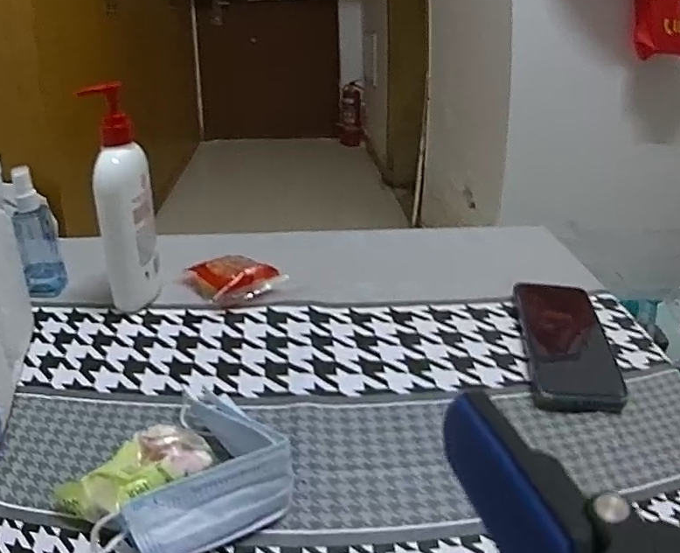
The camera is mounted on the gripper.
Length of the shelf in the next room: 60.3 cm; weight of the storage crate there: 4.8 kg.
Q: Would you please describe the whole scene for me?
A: A table with a patterned cloth holds a white pump bottle with a red top, a clear bluish spray bottle, a red packet, a green packet, a blue face mask and a dark phone. Part of a blue and black gripper shows at the bottom right. Behind the table, a hallway leads to a brown door with a fire extinguisher near it.
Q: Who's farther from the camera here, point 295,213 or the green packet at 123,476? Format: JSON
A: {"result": "point 295,213"}
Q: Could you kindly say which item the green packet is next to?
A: The green packet is next to the light blue face mask.
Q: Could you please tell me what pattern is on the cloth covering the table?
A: The cloth has a houndstooth pattern in black, white and grey.
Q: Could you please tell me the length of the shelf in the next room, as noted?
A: The shelf in the next room is noted as 60.3 cm long.
